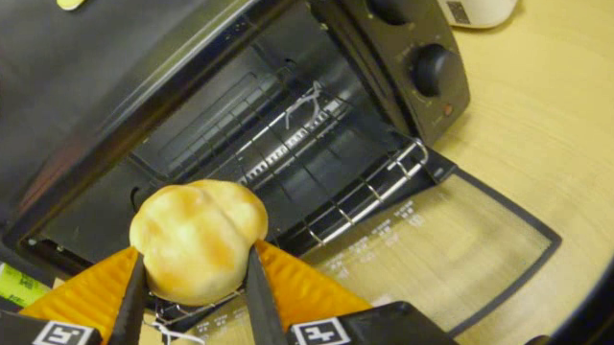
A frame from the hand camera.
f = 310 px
**Question:** Is it the point at (50, 183) or the point at (321, 325) that's closer to the camera?
(A) the point at (50, 183) (B) the point at (321, 325)
**Answer:** (B)

**Question:** From the camera, how far is the point at (381, 60)?
(A) 17.1 centimetres (B) 8.9 centimetres
**Answer:** (A)

**Question:** Tell me how far it is between the point at (425, 23) and the point at (321, 325).
(A) 10.6 centimetres (B) 18.6 centimetres
**Answer:** (B)

**Question:** Using depth, how far is the point at (50, 183) from the point at (211, 27)?
(A) 7.2 centimetres (B) 13.2 centimetres
**Answer:** (B)

